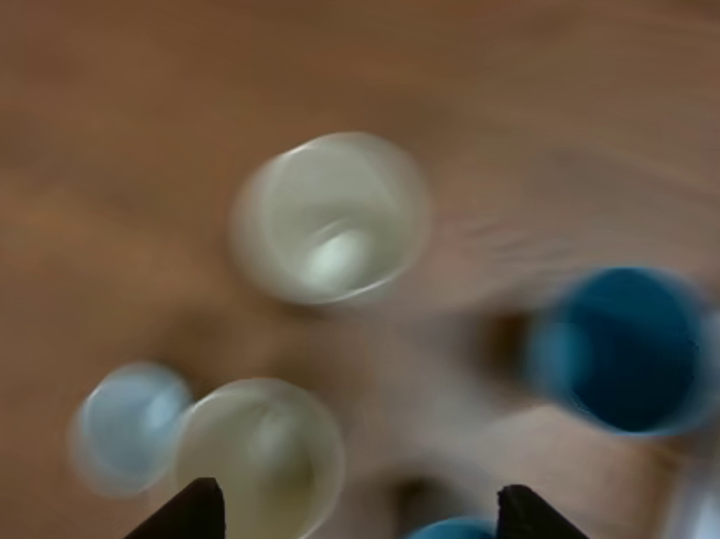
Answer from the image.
the dark blue cup at <619, 357> left/right from fingers (meters) = right 0.15
